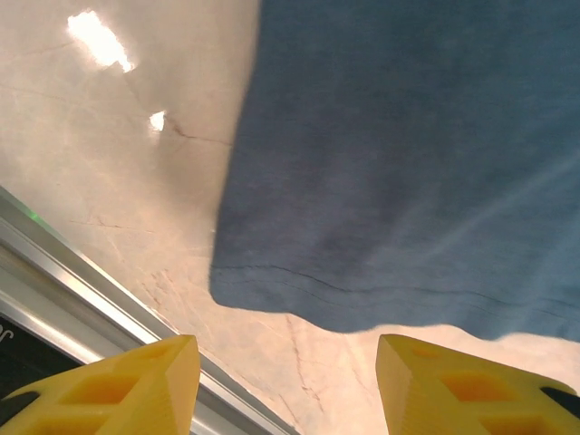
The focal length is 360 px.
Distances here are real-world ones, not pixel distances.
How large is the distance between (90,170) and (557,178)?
0.147 meters

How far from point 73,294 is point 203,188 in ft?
0.297

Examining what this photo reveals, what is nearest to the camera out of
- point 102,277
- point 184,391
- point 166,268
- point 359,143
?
point 184,391

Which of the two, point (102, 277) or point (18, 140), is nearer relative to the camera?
point (18, 140)

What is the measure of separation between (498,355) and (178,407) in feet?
0.514

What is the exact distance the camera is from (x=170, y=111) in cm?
9.5

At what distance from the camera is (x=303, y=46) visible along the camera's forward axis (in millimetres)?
89

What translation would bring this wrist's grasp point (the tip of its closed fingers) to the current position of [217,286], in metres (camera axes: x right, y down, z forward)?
(-0.026, -0.010, 0.038)

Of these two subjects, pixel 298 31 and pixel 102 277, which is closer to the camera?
pixel 298 31

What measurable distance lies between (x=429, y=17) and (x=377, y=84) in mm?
19

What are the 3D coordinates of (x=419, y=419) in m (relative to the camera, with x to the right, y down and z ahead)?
(0.025, 0.038, 0.066)

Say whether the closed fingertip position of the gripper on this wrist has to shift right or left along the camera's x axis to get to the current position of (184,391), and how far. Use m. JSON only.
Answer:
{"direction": "left", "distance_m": 0.024}

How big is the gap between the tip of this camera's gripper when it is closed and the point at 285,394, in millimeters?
96

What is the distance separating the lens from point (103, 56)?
87 millimetres

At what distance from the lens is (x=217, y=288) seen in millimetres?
131

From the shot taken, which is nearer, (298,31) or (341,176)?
(298,31)

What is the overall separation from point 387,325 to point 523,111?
9.4cm

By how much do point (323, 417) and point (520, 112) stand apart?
168 mm

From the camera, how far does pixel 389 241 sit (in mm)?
125

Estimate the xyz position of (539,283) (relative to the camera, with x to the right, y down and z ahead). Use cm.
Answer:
(10.3, 2.6, 14.2)

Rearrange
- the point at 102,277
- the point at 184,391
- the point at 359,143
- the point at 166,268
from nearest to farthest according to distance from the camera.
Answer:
the point at 184,391, the point at 359,143, the point at 166,268, the point at 102,277

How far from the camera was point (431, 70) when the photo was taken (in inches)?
3.70

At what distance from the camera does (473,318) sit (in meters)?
0.151

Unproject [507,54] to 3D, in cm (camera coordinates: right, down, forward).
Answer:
(5.9, -4.3, 9.3)

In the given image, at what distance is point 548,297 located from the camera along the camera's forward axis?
14.8cm

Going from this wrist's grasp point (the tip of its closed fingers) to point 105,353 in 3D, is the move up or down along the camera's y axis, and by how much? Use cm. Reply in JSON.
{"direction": "down", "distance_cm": 2.5}

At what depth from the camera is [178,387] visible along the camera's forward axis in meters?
0.077
